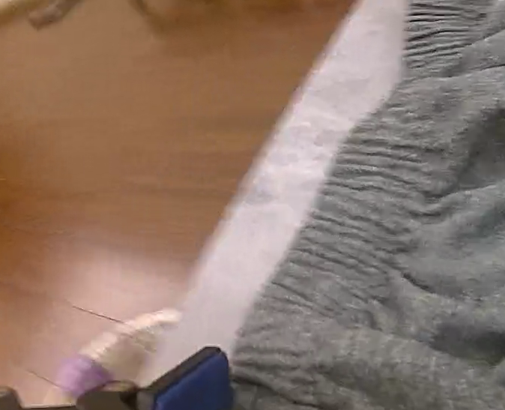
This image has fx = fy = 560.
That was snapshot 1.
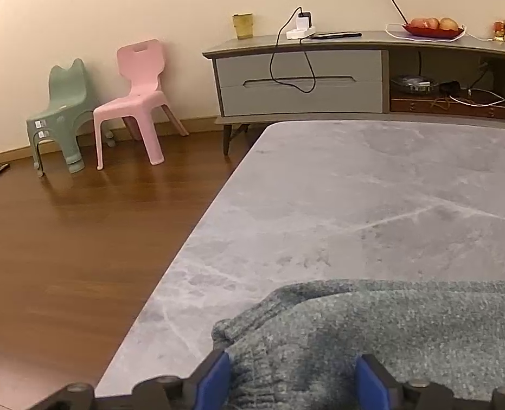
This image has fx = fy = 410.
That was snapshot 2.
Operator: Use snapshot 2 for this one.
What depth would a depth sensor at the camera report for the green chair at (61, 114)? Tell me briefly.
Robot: Estimated at 1.76 m.
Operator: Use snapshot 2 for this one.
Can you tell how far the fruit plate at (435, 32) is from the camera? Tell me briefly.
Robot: Its depth is about 1.27 m.
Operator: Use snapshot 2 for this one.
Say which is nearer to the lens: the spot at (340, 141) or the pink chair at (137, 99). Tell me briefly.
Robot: The spot at (340, 141) is closest.
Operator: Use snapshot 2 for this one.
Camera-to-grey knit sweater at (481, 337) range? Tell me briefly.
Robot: The depth is 0.14 m.
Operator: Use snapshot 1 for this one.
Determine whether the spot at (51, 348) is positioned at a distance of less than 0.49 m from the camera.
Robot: No.
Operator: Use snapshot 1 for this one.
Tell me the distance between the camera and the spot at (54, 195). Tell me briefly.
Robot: 1.30 m, roughly.
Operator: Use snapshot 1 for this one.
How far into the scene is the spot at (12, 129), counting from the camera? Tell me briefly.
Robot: Roughly 1.70 m from the viewpoint.
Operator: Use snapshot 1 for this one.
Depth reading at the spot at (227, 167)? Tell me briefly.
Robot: Its depth is about 1.05 m.
